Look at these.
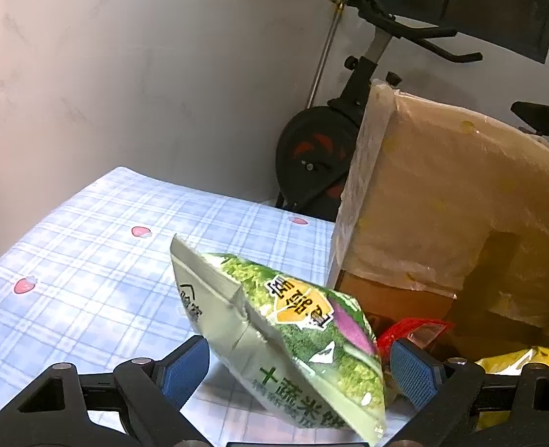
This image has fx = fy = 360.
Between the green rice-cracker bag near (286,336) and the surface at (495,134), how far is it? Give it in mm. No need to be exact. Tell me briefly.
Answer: Best guess: 177 millimetres.
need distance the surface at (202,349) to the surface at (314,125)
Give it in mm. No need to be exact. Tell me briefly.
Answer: roughly 1276 millimetres
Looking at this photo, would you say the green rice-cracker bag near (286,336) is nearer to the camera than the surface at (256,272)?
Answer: yes
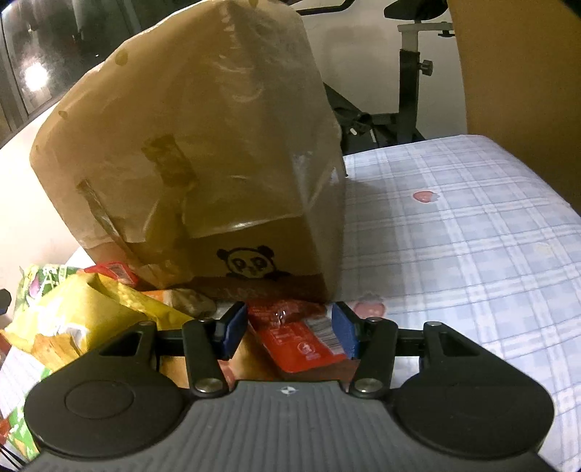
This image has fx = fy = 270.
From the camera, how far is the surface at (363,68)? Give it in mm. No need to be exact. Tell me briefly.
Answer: Looks like 1007 millimetres.
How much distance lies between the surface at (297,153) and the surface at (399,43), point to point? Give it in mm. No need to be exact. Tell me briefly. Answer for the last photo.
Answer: About 1081 millimetres, straight-line.
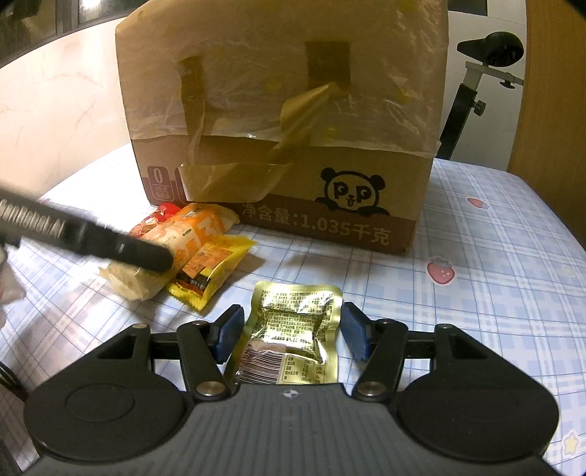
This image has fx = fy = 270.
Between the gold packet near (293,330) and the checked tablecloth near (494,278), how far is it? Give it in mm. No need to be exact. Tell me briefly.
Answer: Roughly 174 millimetres in a straight line.
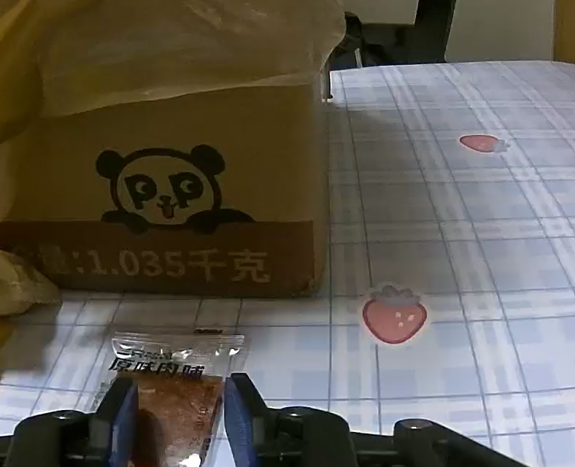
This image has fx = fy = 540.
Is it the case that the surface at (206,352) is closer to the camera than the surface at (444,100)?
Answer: yes
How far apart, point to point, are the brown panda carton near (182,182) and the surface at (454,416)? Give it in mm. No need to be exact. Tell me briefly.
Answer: Around 118 millimetres.
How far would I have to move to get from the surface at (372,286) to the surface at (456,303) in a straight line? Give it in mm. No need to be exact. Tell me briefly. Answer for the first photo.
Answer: The distance is about 70 millimetres.
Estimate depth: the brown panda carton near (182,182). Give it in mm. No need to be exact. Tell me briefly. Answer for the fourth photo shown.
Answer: Looks like 184 millimetres.
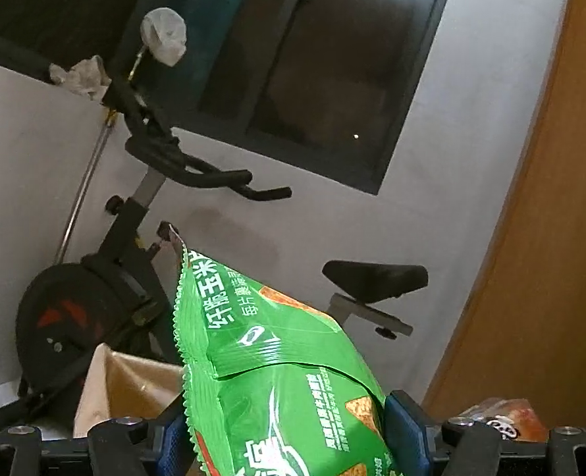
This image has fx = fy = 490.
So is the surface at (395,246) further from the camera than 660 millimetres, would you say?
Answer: yes
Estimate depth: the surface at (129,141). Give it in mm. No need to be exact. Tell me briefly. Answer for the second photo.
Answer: 143 millimetres.
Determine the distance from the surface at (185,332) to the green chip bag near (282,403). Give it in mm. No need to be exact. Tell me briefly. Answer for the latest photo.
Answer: I get 33 millimetres.
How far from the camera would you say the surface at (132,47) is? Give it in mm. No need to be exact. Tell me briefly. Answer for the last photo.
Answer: Somewhere near 1570 millimetres.
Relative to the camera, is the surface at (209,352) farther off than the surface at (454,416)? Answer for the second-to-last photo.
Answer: yes
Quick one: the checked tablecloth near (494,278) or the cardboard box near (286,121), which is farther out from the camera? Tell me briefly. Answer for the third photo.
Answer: The checked tablecloth is farther.
